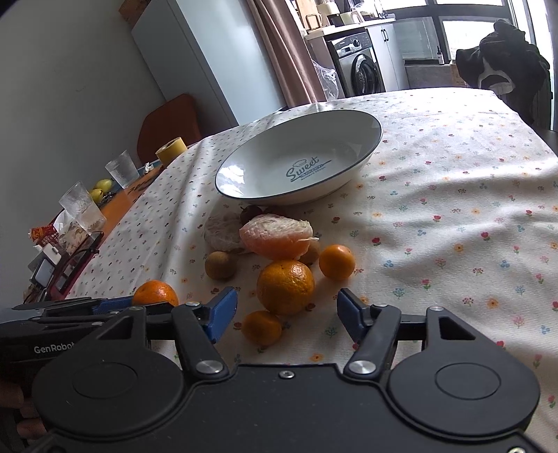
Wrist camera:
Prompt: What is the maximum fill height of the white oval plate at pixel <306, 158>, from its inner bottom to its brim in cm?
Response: about 3.3 centimetres

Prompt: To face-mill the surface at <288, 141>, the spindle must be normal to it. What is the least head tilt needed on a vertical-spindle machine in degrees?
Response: about 36°

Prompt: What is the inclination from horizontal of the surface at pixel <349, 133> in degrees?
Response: about 36°

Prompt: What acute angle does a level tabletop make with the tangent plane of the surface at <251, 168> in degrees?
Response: about 34°

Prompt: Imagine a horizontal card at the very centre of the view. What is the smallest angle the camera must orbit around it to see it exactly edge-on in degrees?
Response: about 36°

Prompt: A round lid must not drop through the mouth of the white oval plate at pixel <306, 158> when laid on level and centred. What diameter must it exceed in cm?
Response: about 19.7 centimetres

